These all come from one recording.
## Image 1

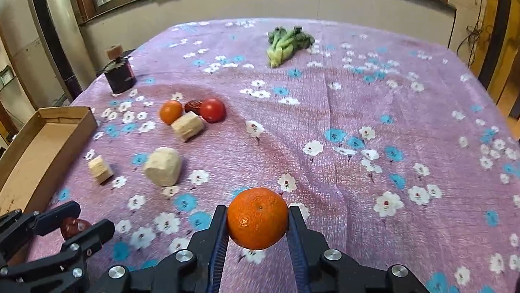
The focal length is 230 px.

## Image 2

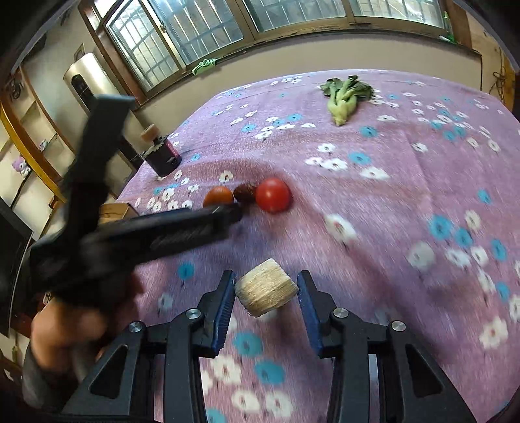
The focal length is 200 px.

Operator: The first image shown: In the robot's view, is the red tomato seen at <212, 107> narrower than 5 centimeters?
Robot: Yes
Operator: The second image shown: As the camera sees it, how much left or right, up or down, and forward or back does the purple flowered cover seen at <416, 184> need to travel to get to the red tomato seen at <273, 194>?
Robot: 12.9 centimeters left, 1.2 centimeters down, 2.4 centimeters forward
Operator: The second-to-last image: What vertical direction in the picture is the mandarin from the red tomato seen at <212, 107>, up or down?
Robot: Down
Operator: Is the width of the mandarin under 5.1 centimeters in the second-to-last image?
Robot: Yes
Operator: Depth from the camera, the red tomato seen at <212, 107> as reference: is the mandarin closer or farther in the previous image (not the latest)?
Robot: Closer
